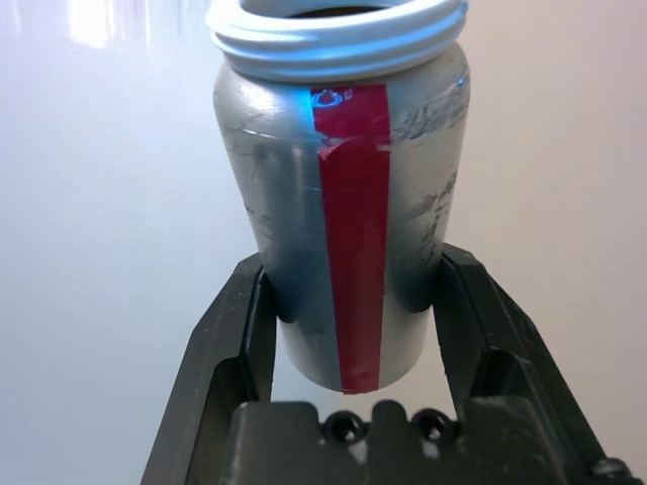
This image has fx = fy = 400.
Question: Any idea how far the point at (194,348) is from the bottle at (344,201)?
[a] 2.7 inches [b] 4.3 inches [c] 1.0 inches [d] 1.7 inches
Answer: d

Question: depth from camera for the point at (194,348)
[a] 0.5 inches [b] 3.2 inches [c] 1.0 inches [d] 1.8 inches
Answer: b

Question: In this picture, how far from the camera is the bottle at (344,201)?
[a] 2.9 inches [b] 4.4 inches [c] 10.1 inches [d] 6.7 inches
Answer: a

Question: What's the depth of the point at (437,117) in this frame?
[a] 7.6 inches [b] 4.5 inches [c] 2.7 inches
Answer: c

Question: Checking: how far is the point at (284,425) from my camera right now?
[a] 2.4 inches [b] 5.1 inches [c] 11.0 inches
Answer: a

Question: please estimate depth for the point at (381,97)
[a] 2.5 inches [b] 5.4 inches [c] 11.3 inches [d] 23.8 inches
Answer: a

